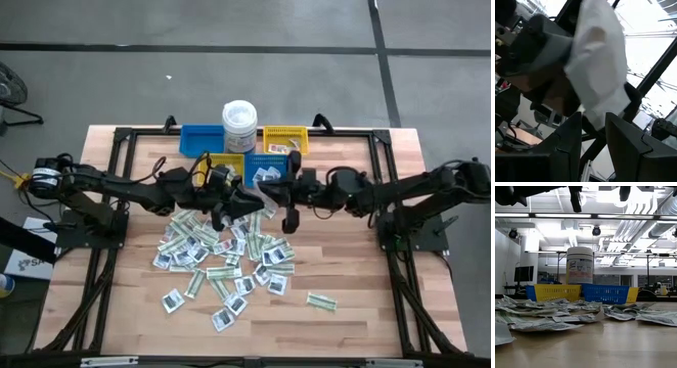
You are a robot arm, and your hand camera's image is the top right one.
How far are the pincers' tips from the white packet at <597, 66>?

Approximately 4.8 centimetres.

